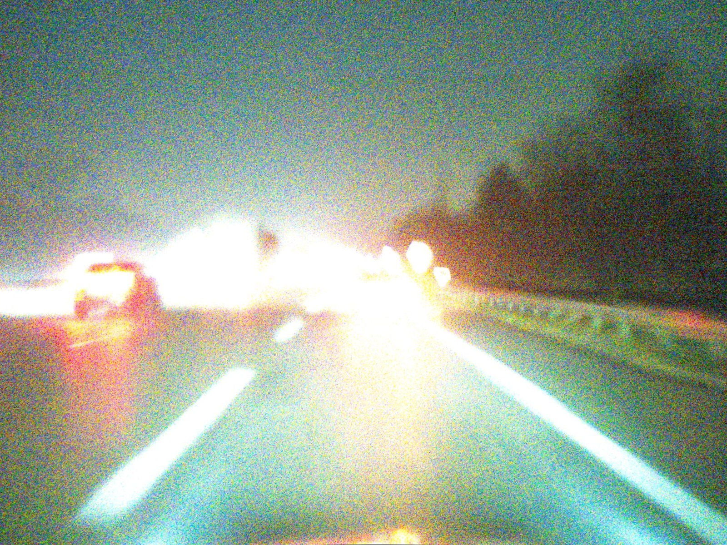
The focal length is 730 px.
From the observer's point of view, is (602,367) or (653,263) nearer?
(602,367)

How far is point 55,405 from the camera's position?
323 inches

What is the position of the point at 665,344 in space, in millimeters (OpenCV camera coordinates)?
(6027, 1362, 14555)

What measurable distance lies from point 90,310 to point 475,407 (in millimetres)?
14672

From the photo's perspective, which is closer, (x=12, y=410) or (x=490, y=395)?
(x=12, y=410)

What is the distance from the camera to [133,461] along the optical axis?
591 cm

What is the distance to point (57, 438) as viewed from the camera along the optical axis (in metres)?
6.68

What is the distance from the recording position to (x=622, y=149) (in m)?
24.9

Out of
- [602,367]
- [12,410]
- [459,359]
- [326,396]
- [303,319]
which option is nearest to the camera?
[12,410]

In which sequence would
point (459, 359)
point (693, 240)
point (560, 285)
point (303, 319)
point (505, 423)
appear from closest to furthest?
point (505, 423), point (459, 359), point (693, 240), point (303, 319), point (560, 285)

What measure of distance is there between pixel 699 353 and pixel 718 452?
7693 millimetres

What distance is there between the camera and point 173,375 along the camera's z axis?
10.5m

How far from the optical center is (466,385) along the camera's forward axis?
9973mm

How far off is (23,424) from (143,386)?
234 cm

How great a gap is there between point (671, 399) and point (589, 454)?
10.1 ft

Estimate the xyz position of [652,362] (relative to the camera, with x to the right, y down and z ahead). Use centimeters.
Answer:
(501, 149, 1266)

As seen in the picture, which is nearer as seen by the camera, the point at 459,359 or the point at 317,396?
the point at 317,396

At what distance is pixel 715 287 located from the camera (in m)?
19.4

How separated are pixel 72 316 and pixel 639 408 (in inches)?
635

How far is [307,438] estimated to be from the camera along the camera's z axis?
676 centimetres

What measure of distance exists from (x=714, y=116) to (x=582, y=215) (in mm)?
13124

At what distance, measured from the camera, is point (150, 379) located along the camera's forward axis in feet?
32.9

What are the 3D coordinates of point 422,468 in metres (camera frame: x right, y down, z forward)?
(0.47, 1.48, 5.83)
